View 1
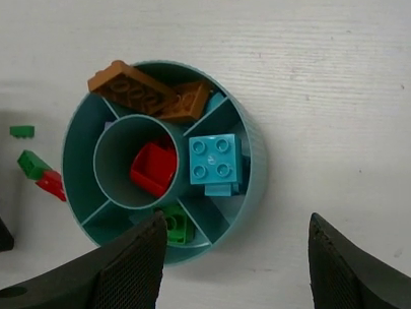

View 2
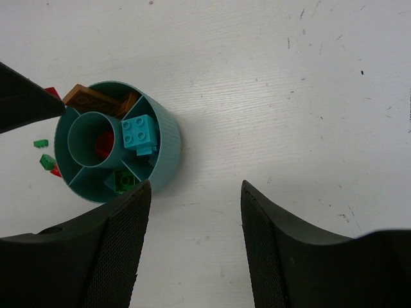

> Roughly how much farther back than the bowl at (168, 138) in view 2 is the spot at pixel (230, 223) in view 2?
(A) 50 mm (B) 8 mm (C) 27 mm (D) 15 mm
(A) 50 mm
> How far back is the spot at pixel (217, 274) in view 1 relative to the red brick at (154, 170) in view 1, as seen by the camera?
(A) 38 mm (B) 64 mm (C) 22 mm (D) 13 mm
(B) 64 mm
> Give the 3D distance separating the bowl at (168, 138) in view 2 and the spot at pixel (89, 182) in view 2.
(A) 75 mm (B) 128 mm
(B) 128 mm
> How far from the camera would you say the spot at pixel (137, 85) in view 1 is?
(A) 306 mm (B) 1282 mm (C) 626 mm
(A) 306 mm
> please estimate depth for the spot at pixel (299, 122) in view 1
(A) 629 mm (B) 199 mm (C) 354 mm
(C) 354 mm
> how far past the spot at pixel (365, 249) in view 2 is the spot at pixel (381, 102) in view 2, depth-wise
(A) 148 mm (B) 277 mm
(B) 277 mm
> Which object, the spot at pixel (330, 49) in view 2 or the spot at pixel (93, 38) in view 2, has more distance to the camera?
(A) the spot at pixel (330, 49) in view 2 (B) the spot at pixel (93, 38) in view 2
(B) the spot at pixel (93, 38) in view 2
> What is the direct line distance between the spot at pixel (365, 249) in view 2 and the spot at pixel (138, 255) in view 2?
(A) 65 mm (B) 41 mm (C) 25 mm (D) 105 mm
(D) 105 mm
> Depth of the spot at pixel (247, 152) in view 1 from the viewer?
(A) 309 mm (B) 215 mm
(A) 309 mm
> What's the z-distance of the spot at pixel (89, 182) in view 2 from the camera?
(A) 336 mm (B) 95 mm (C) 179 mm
(A) 336 mm
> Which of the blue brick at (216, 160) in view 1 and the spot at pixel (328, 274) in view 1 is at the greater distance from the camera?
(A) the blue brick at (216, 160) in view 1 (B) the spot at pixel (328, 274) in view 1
(A) the blue brick at (216, 160) in view 1
